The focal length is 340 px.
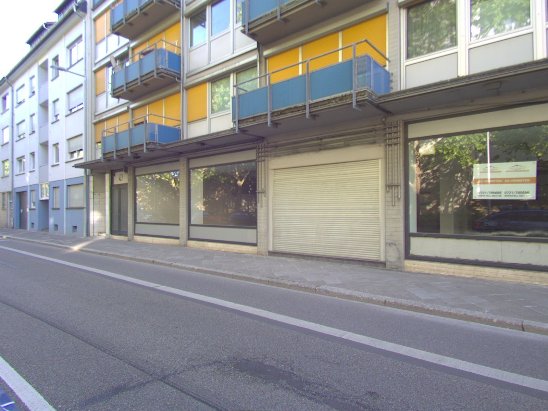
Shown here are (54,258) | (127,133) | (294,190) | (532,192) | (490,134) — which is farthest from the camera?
(127,133)

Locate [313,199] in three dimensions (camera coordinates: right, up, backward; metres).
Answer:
(1.09, 0.16, -9.58)

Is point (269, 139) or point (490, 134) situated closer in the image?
point (490, 134)

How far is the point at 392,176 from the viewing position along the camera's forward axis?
8.13m

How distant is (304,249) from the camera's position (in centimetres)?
972

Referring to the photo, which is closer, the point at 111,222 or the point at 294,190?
the point at 294,190

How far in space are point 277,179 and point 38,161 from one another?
2177 cm

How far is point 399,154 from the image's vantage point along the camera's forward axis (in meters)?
8.03

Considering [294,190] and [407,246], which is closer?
[407,246]

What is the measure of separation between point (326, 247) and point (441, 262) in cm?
276

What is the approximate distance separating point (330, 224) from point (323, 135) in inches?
92.4

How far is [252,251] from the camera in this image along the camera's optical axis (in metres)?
10.9

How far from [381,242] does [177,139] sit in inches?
331

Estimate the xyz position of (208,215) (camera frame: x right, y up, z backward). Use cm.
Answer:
(-370, -56, -1898)

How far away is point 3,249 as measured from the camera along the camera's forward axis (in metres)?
14.0

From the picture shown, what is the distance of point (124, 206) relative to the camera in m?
16.0

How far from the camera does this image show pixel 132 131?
12699mm

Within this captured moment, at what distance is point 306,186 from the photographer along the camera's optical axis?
9.70m

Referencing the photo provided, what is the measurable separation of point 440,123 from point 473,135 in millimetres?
701

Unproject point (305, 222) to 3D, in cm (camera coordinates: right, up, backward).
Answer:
(88, -45, -972)

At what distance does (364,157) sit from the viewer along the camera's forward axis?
8653mm

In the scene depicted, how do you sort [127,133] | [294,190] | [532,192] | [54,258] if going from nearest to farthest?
[532,192]
[294,190]
[54,258]
[127,133]

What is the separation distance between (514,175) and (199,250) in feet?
30.1
